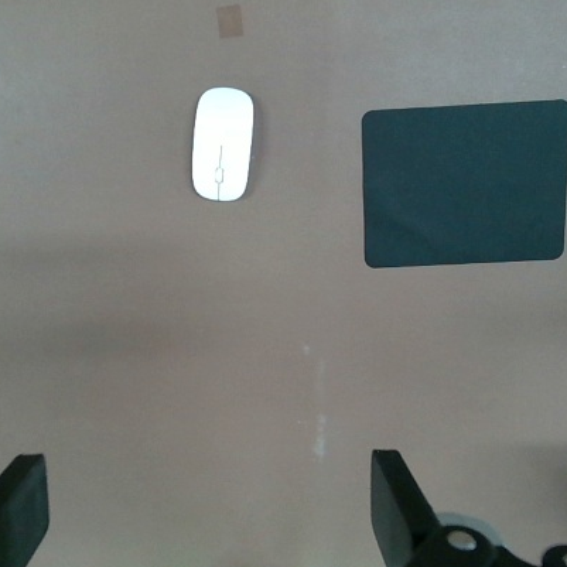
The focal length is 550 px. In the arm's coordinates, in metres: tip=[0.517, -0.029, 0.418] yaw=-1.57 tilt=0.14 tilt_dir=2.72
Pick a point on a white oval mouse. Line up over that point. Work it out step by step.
White oval mouse: at (224, 118)
Spot straight below the gripper: (259, 226)
Error right in the picture ≈ -0.034 m
Error up in the picture ≈ 0.112 m
Picture right, in the arm's axes = (cos(yaw), sin(yaw)) = (cos(-1.57), sin(-1.57)) = (0.001, -1.000)
Picture up, in the arm's axes = (-sin(yaw), cos(yaw)) = (1.000, 0.001)
Move = error right × picture right + error up × picture up = -0.034 × (0.001, -1.000) + 0.112 × (1.000, 0.001) = (0.112, 0.034) m
Target = tip + move = (0.517, -0.029) + (0.112, 0.034) = (0.629, 0.005) m
Length of the move = √(0.112² + 0.034²) = 0.117 m
Lined up already (within 0.02 m)? 0.117 ≥ 0.02, so no
